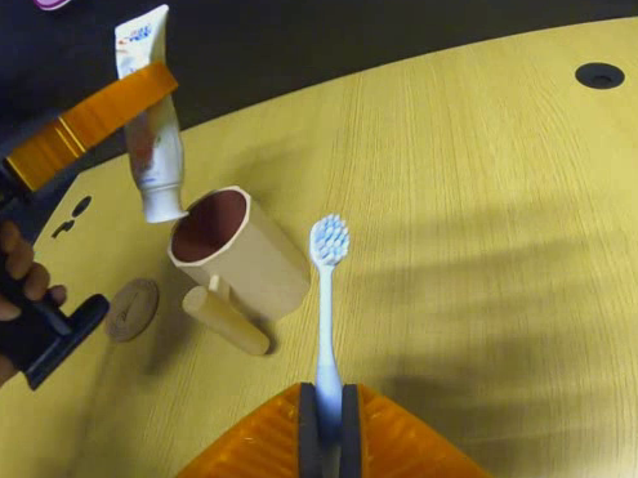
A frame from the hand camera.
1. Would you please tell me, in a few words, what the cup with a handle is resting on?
The wooden table.
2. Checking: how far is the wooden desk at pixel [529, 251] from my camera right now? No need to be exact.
27 cm
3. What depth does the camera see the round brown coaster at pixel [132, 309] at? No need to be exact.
44 cm
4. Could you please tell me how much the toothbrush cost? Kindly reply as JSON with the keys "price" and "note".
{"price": null, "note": "The price cannot be determined from the photo."}
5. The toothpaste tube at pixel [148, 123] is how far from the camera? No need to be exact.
24 cm
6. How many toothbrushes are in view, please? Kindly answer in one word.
One
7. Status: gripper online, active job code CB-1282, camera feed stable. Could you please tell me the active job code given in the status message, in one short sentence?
The active job code is CB-1282.
